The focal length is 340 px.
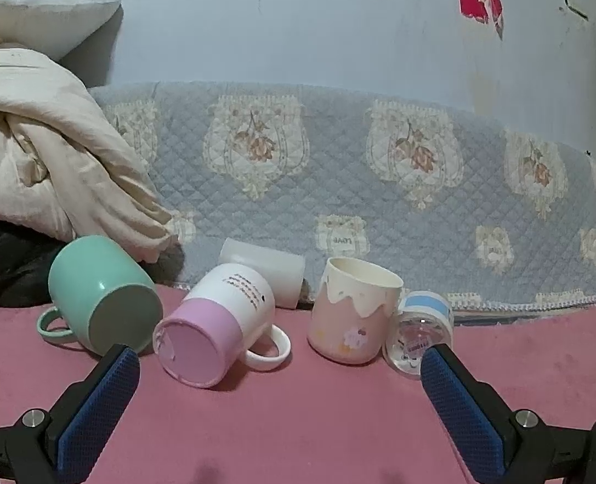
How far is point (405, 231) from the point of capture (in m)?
0.56

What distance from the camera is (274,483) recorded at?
0.540 ft

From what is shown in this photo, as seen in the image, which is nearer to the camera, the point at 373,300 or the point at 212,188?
the point at 373,300

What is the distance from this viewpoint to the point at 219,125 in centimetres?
58.8

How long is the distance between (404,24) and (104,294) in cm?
75.9

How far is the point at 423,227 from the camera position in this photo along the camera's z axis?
1.836 ft

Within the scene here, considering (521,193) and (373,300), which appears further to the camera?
(521,193)

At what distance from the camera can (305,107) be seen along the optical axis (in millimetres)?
583

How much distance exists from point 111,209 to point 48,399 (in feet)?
0.87

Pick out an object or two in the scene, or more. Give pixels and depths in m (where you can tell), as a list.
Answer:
- white cup (266,267)
- mint green mug (98,295): 0.218 m
- cream cup (353,312): 0.307 m
- pink blanket (282,454): 0.190 m
- quilted blue cover (392,185): 0.571 m
- small clear cup (419,334)

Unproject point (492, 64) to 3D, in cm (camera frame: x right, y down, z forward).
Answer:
(46.1, -41.4, 61.4)

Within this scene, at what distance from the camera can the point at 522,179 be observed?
0.57 metres

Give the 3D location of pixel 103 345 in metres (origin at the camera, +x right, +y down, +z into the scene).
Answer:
(-0.152, 0.081, 0.225)

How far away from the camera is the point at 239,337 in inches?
10.04

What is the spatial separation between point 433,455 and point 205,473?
0.16 meters

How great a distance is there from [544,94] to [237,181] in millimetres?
774

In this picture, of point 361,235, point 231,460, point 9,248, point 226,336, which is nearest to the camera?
point 231,460

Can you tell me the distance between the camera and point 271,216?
0.57m
